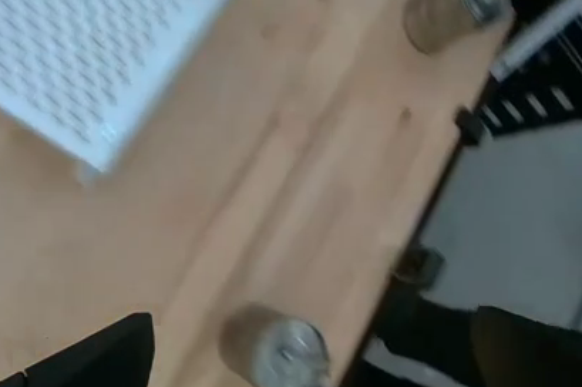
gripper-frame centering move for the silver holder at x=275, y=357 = 4 mm left and 173 mm down
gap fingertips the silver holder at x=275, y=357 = 300 mm
